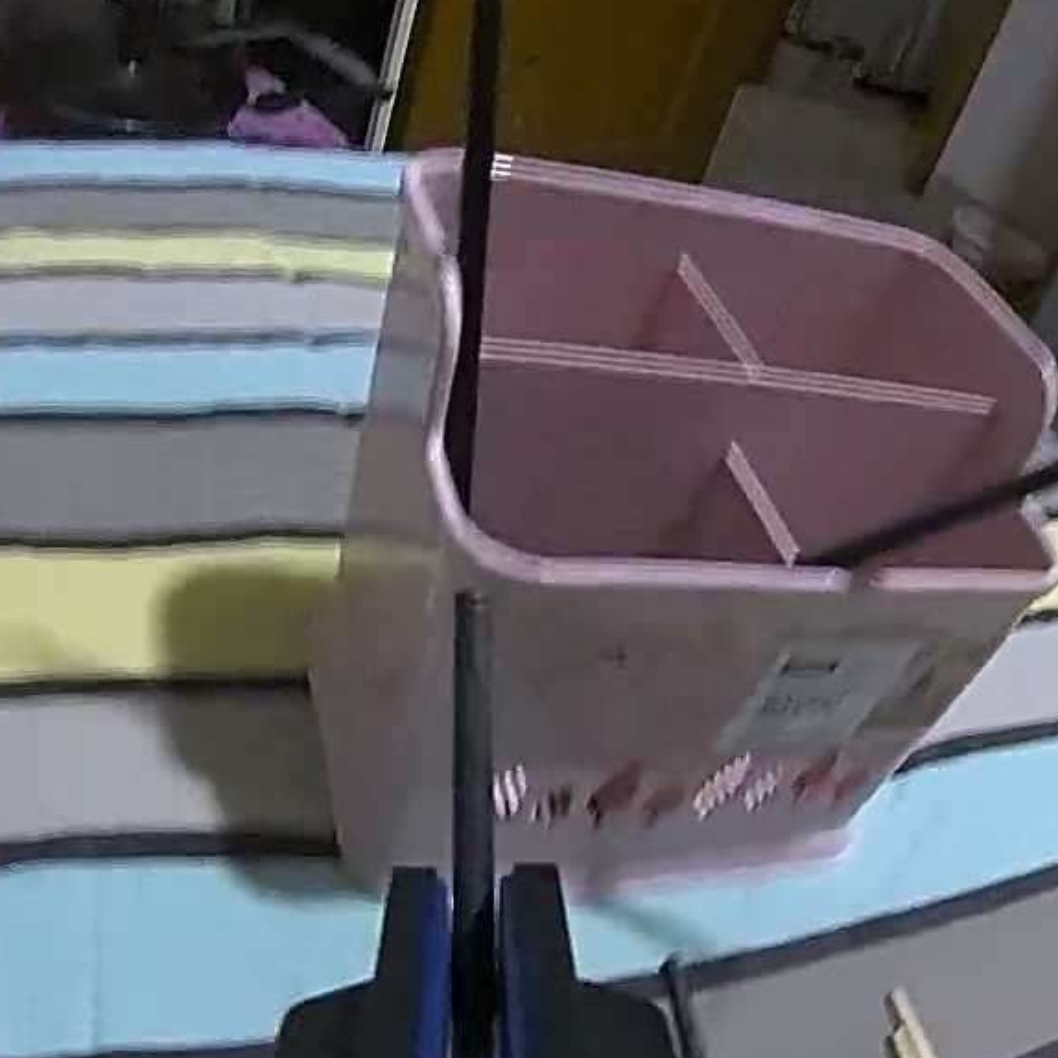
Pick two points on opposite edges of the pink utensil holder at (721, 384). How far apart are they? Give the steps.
True size: about 16.6 cm
Opposite edges: (638, 878), (753, 202)
Size in the image = sqrt((753 - 638)^2 + (878 - 202)^2) = 686 px
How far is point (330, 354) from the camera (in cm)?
39.6
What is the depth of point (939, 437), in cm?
24.9
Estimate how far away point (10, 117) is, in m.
1.26
